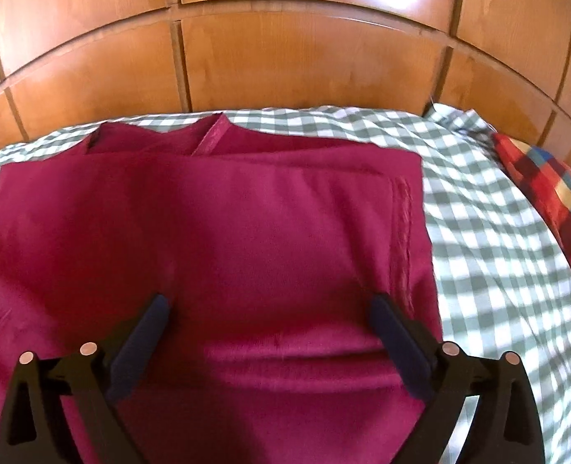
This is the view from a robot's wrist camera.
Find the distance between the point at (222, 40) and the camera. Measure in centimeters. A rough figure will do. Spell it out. Twenty-six centimetres.
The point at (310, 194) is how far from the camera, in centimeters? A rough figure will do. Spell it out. Fourteen centimetres.
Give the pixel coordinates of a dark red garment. (228, 218)
